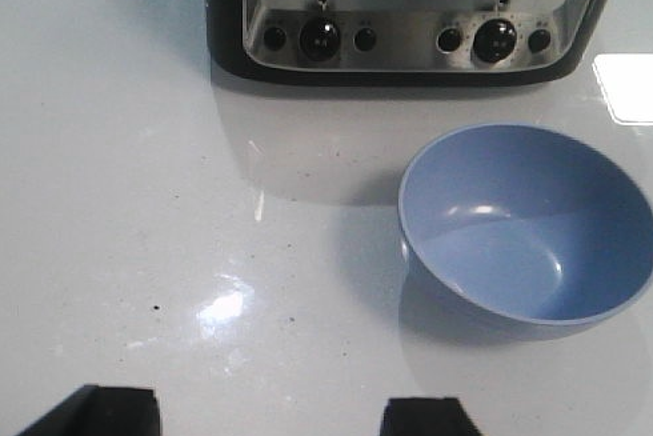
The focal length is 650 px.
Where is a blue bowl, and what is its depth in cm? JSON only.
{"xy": [532, 235], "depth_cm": 39.5}
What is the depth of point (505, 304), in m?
0.373
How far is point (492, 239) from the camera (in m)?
0.396
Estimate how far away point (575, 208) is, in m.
0.384
